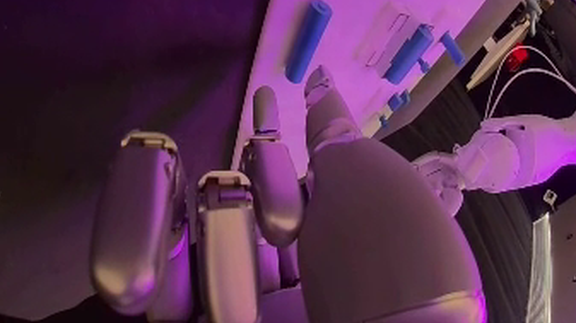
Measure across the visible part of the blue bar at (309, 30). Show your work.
Real size ≈ 4.9 cm
Edge pixels: (288, 78), (323, 2)
Apparent size = sqrt((323 - 288)^2 + (78 - 2)^2) = 84 px
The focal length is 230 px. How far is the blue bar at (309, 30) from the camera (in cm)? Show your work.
Distance from the camera = focal length * real size / apparent size = 230 * 4.9 / 84 = 13.4 cm
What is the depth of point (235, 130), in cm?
19.4
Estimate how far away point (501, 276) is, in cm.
138.7
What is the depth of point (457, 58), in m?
0.276
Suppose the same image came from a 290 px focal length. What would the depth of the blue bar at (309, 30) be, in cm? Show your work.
Distance from the camera = focal length * real size / apparent size = 290 * 4.9 / 84 = 16.9 cm
